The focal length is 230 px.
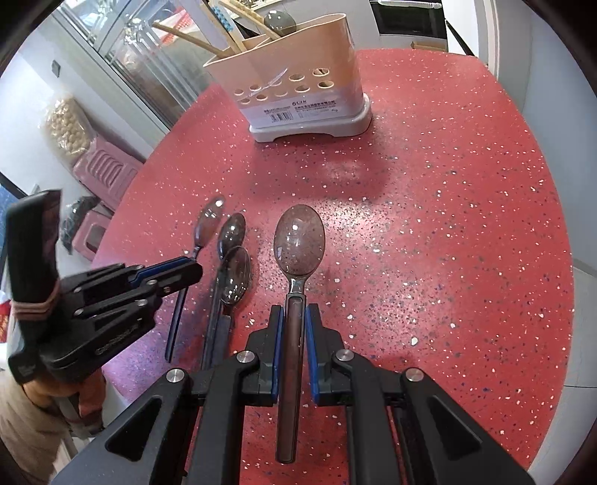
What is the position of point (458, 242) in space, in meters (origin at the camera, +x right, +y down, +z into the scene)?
(0.126, -0.009, 0.141)

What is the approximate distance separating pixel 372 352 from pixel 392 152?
182 millimetres

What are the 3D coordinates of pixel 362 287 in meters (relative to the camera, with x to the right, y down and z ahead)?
(0.050, 0.023, 0.158)

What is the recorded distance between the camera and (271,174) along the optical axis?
243 mm

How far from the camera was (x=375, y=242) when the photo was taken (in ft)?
0.550

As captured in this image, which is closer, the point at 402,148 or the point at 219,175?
the point at 402,148

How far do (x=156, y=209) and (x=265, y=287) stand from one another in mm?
260

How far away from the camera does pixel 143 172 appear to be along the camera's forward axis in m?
0.439

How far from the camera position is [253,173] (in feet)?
0.839

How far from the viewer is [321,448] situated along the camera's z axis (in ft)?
0.388

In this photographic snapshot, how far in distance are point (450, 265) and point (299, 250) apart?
0.111 meters

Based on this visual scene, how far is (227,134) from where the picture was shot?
33.0 centimetres

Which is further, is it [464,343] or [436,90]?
[436,90]

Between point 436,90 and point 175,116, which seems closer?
point 436,90

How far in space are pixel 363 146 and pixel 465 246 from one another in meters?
0.141

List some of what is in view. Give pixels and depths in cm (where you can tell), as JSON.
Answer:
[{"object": "dark spoon bowl", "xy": [280, 20]}, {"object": "beige utensil holder", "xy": [294, 86], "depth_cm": 18.2}, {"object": "brown-handled spoon", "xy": [298, 246], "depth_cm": 13.6}]

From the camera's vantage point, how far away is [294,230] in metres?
0.140

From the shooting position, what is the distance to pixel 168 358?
0.188 metres
